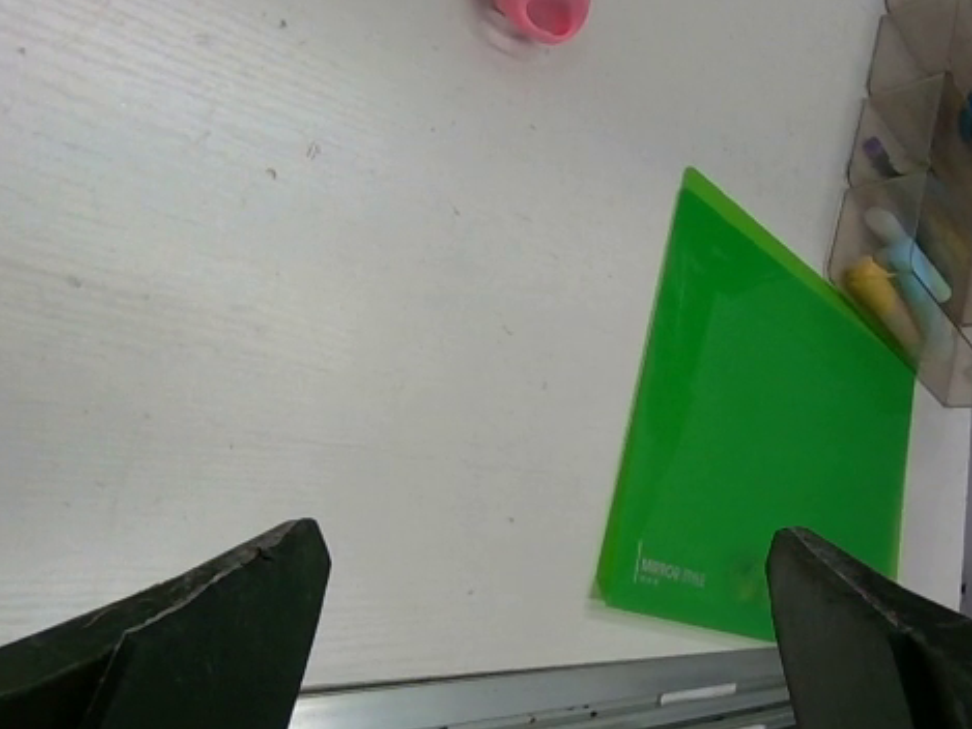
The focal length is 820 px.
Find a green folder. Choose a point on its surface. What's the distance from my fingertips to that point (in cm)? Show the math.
Where the fingertips would meet: at (543, 543), depth ≈ 14.9 cm
Green folder: at (769, 423), depth ≈ 51.4 cm
Forward = object depth − fingertip depth = 51.4 − 14.9 = 36.5 cm
Right of the fingertips ≈ 13.0 cm
Down from the fingertips ≈ -3.4 cm
Straight-line distance = √(forward² + right² + down²) = √(36.5² + 13.0² + (-3.4)²) = 38.9 cm
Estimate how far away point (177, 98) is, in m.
0.273
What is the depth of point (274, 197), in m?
0.297
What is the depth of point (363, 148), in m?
0.321
